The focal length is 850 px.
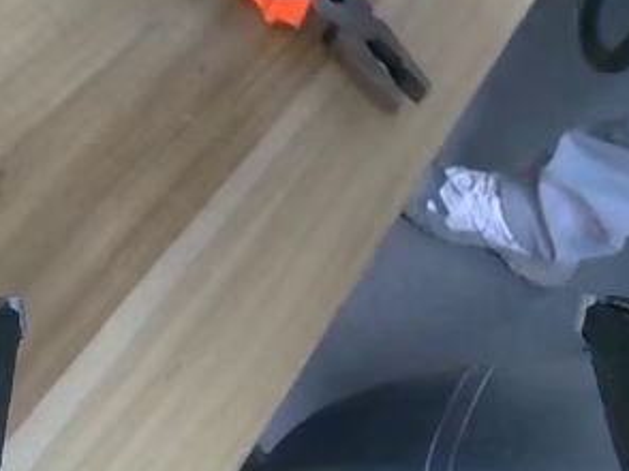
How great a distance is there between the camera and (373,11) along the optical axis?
1.055 feet

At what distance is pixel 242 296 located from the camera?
266mm

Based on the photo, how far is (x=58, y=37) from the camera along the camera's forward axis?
0.287m

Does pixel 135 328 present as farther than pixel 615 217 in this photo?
No

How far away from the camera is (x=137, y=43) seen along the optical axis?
11.78 inches

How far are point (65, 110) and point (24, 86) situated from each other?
15 millimetres

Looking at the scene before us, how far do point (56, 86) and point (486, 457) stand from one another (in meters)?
0.234

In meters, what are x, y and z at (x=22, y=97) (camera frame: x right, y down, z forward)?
(-0.095, -0.045, 0.269)

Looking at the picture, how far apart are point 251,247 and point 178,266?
0.026 meters

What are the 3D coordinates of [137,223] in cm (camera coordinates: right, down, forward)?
(-5.6, -0.4, 26.4)

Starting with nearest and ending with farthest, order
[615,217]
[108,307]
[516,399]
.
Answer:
[108,307], [516,399], [615,217]

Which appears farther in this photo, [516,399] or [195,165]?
[516,399]

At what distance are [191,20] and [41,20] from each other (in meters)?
0.056

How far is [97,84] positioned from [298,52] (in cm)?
8.1

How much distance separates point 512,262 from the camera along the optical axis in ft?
3.706

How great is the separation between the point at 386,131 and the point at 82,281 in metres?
0.132

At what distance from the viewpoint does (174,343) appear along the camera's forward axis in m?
0.250

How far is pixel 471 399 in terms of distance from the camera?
39.3 cm

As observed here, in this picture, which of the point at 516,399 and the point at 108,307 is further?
the point at 516,399

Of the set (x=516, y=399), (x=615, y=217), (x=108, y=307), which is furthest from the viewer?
(x=615, y=217)

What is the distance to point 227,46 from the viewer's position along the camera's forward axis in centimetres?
31.4

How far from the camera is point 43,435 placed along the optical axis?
8.78 inches

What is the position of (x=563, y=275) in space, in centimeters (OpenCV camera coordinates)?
(32.4, 5.2, 113.9)
